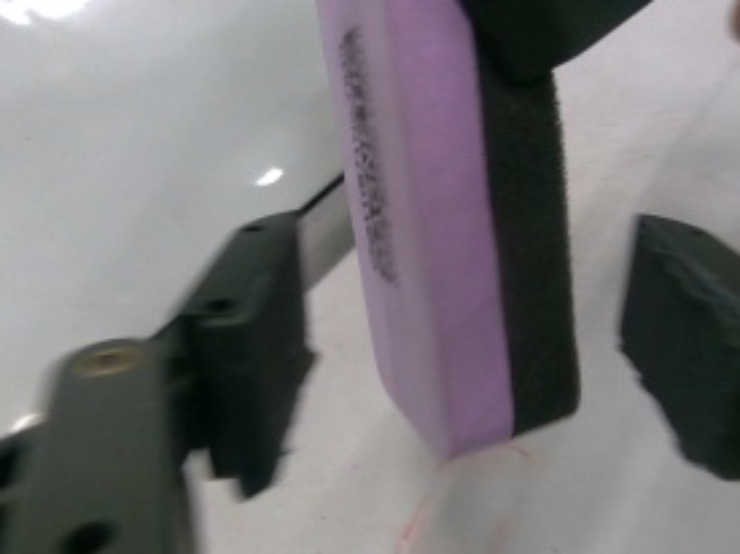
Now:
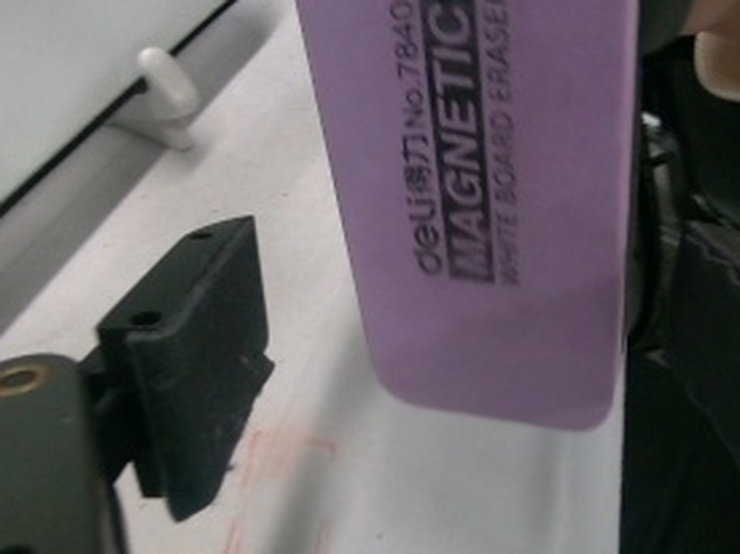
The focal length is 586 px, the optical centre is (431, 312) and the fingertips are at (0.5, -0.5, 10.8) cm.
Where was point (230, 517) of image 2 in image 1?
[421, 497]
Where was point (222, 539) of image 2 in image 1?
[410, 512]
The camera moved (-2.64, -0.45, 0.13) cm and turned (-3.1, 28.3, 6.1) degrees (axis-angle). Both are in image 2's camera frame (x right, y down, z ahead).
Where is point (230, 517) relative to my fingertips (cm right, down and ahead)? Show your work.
Match in image 1: (421, 497)
Lens distortion: small
Corrected for the turn = (421, 497) rotated by (3.1, -28.3, -6.1) degrees = (128, 501)
Parallax in x = 128 - 230 = -102 px
Pixels from centre = 128 - 431 = -303 px
Depth = (focal length × move right - pixels from centre × move ahead) / parallax = (586 × (-2.64) - (-303) × 0.13) / (-102) = (-1547.04 - (-39.39)) / (-102) = -1507.65 / (-102) = 14.8 cm
Right of the camera = (x - centre x) × depth / focal length = (230 - 431) × 14.8 / 586 = -5.1 cm
Down from the camera = (y - centre y) × depth / focal length = (517 - 312) × 14.8 / 586 = 5.2 cm
Offset = (right, down, depth) - fingertips = (-5.1, 5.2, 14.8) - (0.5, -0.5, 10.8) = (-5.6, 5.7, 4.0) cm
Is that point where the fingertips would close? no
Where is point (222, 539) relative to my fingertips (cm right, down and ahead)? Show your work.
Match in image 1: (410, 512)
Lens distortion: small
Corrected for the turn = (410, 512) rotated by (3.1, -28.3, -6.1) degrees = (117, 521)
Parallax in x = 117 - 222 = -105 px
Pixels from centre = 117 - 431 = -314 px
Depth = (focal length × move right - pixels from centre × move ahead) / parallax = (586 × (-2.64) - (-314) × 0.13) / (-105) = (-1547.04 - (-40.82)) / (-105) = -1506.22 / (-105) = 14.3 cm
Right of the camera = (x - centre x) × depth / focal length = (222 - 431) × 14.3 / 586 = -5.1 cm
Down from the camera = (y - centre y) × depth / focal length = (539 - 312) × 14.3 / 586 = 5.5 cm
Offset = (right, down, depth) - fingertips = (-5.1, 5.5, 14.3) - (0.5, -0.5, 10.8) = (-5.6, 6.0, 3.5) cm
Is that point where the fingertips would close? no
